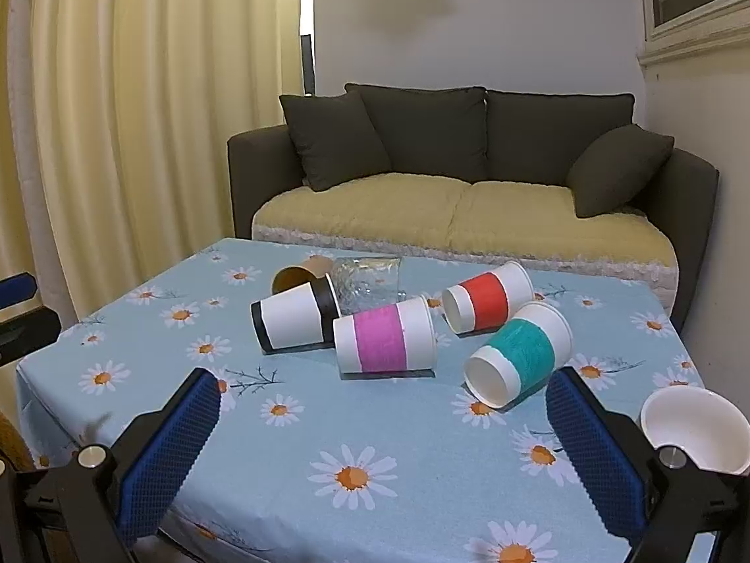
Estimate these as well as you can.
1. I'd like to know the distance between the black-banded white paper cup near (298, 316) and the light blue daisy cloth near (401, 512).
0.227 m.
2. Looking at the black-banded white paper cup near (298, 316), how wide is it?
0.062 m.
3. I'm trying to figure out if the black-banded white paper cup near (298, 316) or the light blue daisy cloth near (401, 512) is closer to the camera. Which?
The light blue daisy cloth.
